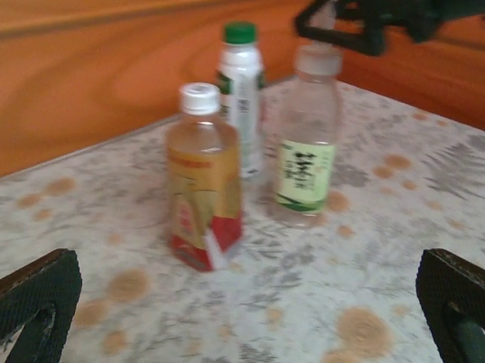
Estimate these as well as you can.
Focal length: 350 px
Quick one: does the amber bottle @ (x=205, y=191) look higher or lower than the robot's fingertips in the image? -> In the image, the amber bottle @ (x=205, y=191) appears higher than the robot's fingertips.
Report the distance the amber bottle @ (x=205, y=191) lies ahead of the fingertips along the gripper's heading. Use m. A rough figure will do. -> I'd say 0.18 meters.
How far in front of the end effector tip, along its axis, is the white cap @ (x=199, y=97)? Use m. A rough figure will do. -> Estimated 0.19 meters.
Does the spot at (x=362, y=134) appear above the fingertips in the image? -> Yes.
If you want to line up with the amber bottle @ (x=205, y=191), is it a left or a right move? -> That's left.
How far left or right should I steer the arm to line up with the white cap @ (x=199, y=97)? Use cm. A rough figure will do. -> From here, 4 centimeters left.
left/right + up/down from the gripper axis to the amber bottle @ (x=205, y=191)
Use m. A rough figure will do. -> It's 0.03 meters left and 0.10 meters down in the gripper's frame.
